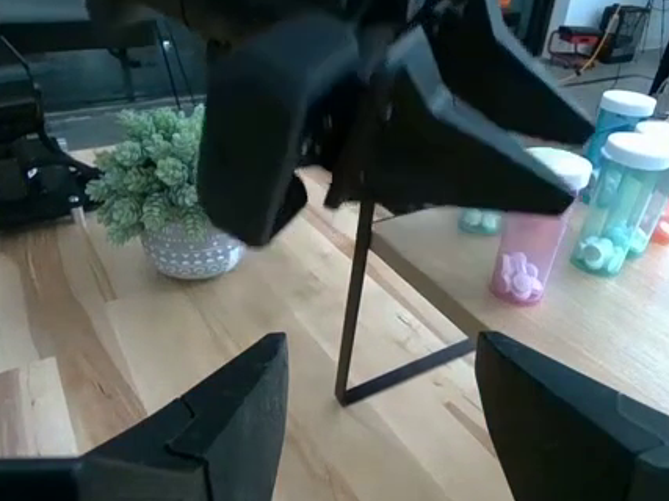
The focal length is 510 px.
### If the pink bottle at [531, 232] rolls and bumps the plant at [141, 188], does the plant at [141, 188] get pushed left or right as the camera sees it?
Left

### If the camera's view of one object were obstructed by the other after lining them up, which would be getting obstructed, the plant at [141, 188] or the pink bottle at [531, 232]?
The plant

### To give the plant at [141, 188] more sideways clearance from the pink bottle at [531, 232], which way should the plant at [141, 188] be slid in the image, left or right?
Left

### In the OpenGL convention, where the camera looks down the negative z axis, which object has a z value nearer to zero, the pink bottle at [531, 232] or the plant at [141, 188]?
The pink bottle

